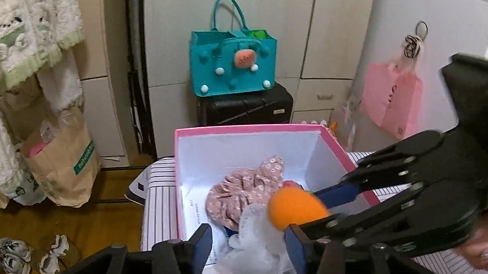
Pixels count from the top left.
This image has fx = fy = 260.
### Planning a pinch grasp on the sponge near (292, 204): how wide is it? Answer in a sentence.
The breadth of the sponge near (292, 204) is about 44 mm.

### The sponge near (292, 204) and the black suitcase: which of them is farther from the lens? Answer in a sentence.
In this photo, of the sponge near (292, 204) and the black suitcase, the more distant one is the black suitcase.

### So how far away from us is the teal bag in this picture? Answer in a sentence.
The range from the camera to the teal bag is 786 mm.

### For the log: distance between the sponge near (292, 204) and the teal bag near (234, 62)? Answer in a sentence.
The sponge near (292, 204) and the teal bag near (234, 62) are 702 mm apart.

